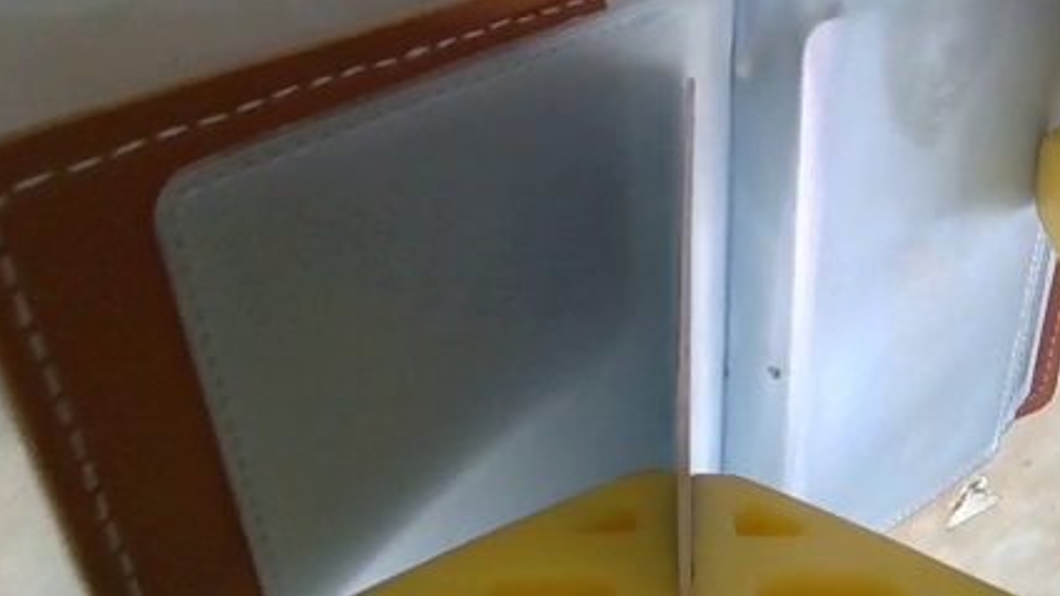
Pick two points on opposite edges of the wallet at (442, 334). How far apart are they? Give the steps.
True span: about 13.0 cm
Edge pixels: (37, 465), (1039, 142)
Span in pixels = sqrt((1039 - 37)^2 + (465 - 142)^2) = 1053 px
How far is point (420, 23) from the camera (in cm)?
9.6
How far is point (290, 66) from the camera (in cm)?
9.1
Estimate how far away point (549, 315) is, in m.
0.117
